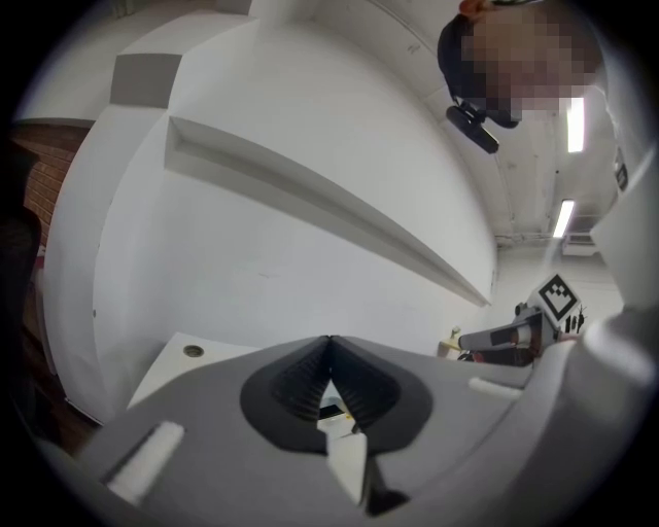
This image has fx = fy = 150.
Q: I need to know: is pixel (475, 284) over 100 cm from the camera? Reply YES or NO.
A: YES
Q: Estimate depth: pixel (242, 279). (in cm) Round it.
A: 58 cm
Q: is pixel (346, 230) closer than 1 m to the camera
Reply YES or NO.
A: YES
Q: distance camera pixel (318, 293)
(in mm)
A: 757 mm
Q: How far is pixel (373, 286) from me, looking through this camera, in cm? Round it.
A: 94 cm
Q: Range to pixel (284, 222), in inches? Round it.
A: 26 in
